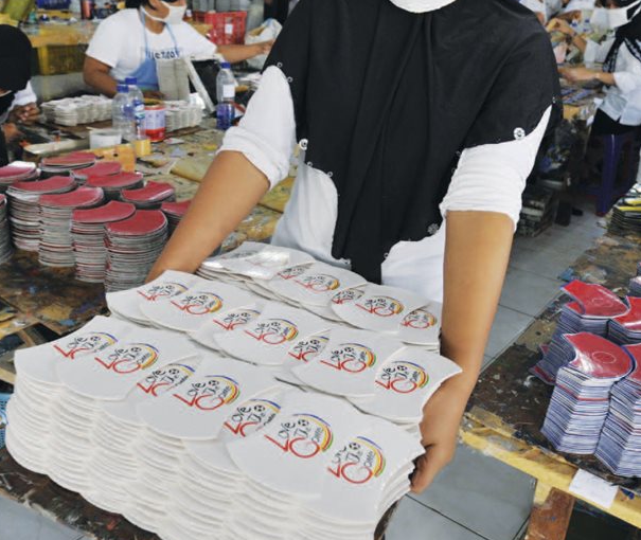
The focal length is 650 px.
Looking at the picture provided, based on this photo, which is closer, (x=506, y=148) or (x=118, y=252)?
(x=506, y=148)

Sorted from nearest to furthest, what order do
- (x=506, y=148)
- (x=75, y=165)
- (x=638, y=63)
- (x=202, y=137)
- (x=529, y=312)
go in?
(x=506, y=148) → (x=75, y=165) → (x=202, y=137) → (x=529, y=312) → (x=638, y=63)

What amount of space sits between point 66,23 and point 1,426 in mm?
3981

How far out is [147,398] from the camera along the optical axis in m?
0.95

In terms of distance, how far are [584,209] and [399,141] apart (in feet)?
15.9

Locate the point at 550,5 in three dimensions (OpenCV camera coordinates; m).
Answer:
(3.29, -3.78, 9.16)

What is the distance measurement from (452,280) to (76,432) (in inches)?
25.7

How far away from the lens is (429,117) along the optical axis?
1.23 meters

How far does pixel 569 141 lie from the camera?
16.3ft

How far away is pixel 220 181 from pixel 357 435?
0.65 metres

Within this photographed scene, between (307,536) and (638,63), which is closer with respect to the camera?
(307,536)

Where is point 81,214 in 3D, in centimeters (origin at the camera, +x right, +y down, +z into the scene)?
(-70, -16, 193)

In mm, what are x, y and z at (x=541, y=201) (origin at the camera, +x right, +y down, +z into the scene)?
(1616, -499, 4718)

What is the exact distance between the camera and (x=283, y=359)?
1.07m

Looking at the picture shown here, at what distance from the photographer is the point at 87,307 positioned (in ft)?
6.08

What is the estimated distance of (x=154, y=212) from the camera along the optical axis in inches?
78.4

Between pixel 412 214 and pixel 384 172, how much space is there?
103 millimetres

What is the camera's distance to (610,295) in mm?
1699

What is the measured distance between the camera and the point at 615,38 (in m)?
5.24

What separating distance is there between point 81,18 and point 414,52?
5.32 meters

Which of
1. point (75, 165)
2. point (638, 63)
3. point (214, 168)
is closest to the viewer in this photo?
point (214, 168)

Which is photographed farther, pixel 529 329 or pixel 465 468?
pixel 465 468

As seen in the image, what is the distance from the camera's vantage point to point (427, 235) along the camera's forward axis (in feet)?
4.37
